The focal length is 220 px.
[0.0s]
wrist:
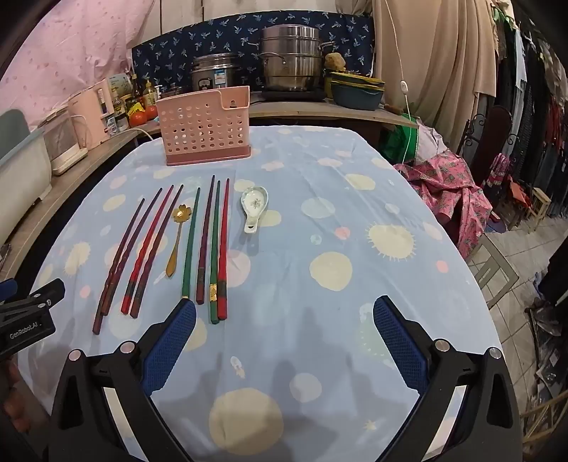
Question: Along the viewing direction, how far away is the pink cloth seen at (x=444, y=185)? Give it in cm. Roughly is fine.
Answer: 72 cm.

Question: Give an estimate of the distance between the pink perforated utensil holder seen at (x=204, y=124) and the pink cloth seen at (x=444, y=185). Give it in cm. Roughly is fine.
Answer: 89 cm.

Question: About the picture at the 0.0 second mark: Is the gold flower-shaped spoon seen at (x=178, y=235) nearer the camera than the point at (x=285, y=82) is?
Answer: Yes.

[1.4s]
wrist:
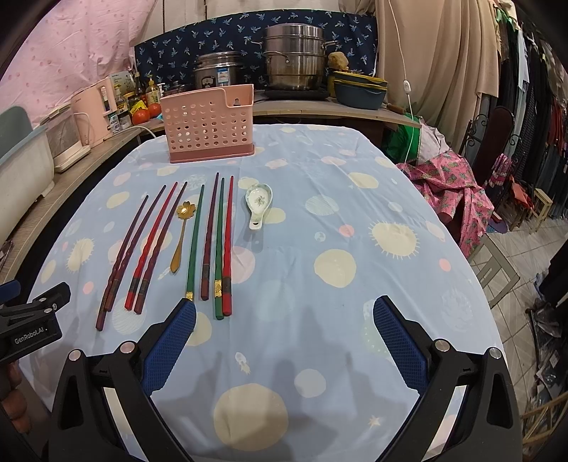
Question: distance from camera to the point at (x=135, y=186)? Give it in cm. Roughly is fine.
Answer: 34 cm.

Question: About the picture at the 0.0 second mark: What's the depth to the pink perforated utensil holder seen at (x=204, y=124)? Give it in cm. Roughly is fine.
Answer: 36 cm.

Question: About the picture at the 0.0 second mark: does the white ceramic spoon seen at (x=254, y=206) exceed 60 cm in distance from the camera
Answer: No.

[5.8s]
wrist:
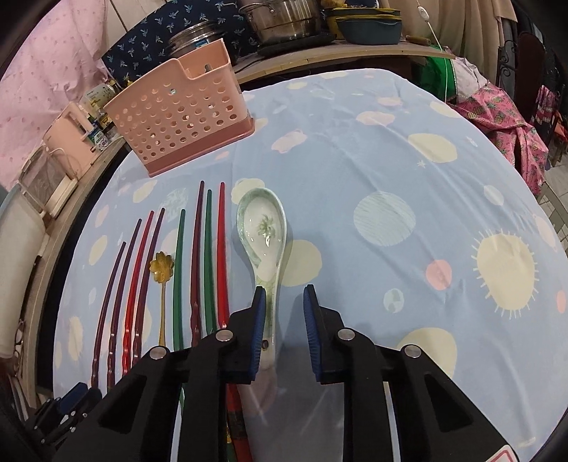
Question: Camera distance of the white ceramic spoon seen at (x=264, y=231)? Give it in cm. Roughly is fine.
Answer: 15 cm.

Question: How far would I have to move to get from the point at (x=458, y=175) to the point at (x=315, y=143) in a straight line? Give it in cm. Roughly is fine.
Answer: 15 cm.

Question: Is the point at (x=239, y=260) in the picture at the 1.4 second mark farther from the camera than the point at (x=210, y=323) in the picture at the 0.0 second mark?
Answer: Yes.

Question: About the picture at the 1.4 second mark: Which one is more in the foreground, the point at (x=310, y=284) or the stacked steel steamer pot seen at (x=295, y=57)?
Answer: The point at (x=310, y=284).

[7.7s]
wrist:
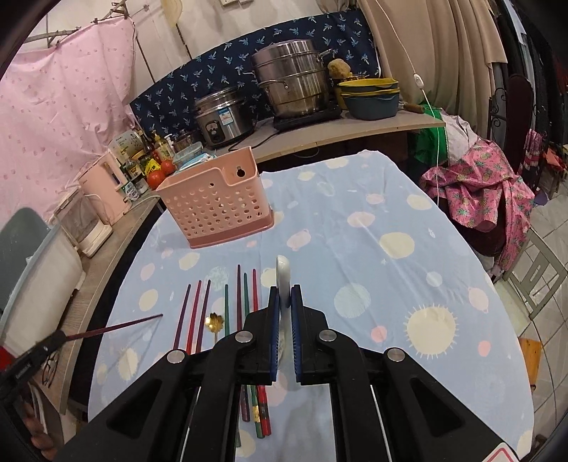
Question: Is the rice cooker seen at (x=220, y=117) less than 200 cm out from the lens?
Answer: Yes.

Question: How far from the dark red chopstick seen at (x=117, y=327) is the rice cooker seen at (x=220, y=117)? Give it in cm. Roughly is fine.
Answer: 86 cm.

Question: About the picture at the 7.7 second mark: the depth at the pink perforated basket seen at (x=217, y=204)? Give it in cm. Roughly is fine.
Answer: 37 cm.

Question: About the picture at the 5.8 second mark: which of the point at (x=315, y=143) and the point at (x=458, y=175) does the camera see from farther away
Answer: The point at (x=315, y=143).

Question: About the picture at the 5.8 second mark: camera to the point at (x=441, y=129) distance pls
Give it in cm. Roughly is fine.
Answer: 18 cm.

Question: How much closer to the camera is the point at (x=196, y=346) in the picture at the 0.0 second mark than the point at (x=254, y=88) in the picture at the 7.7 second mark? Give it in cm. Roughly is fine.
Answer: 81 cm.

